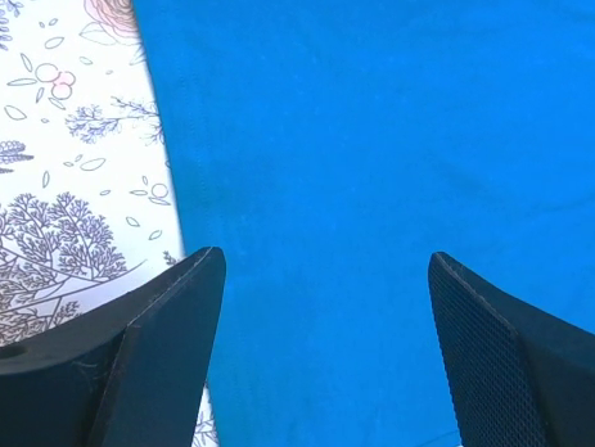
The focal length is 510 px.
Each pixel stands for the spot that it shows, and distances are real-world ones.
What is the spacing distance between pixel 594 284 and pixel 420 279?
0.137 metres

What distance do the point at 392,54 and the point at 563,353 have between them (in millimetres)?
239

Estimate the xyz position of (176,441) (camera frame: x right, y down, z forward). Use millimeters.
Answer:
(-26, 47, 112)

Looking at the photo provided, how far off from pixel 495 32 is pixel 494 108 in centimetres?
4.7

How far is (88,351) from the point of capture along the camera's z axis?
76mm

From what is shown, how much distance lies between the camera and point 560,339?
7.9 centimetres

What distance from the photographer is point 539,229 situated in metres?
0.317

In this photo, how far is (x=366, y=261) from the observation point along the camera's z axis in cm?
28.1

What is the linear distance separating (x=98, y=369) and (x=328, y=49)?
23.1 cm

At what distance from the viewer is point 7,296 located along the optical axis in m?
0.230

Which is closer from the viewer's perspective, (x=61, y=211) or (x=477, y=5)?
(x=61, y=211)

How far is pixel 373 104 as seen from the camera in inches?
10.98

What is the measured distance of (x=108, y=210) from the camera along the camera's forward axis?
0.789 ft

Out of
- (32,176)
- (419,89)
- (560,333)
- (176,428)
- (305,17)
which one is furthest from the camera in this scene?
(419,89)

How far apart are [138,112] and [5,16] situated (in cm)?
6.8

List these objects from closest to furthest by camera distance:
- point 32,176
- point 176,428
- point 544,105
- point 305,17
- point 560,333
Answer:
point 560,333
point 176,428
point 32,176
point 305,17
point 544,105

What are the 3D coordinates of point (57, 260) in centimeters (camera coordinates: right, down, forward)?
(-10.9, 1.6, 23.5)

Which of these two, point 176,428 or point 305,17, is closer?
point 176,428

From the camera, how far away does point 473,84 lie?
0.298 meters

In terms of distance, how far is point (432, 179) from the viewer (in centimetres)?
29.2

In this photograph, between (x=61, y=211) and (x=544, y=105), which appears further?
(x=544, y=105)

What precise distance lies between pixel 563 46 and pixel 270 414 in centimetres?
29.2

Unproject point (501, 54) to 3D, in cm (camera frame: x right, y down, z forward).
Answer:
(12.8, -10.6, 30.3)
